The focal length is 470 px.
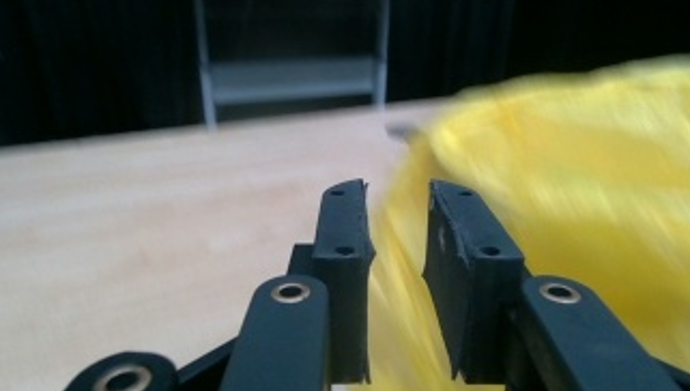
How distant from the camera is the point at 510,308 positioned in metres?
0.075

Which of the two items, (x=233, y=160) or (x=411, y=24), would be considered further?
(x=411, y=24)

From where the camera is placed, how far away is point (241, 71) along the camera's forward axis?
6.174 feet

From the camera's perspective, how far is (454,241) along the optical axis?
0.084 metres

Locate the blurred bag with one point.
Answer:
(648, 205)

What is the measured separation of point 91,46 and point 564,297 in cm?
209.4

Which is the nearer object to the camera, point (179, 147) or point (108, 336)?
point (108, 336)

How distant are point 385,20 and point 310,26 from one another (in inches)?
12.74

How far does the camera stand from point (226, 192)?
1.357 feet

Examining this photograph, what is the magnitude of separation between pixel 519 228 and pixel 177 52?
1.934 m

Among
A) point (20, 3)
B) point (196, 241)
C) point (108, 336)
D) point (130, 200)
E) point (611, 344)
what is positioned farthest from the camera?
point (20, 3)

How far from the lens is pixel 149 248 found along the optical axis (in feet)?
1.111

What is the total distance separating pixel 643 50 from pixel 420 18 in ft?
3.622

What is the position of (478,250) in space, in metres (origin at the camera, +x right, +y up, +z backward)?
(0.022, -0.009, -0.077)

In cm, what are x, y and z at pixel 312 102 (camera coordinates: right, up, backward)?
(-14.7, 42.8, -214.0)

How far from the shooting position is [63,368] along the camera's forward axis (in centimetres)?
24.5

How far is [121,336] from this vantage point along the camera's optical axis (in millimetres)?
265

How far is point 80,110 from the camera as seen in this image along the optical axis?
1.899 m
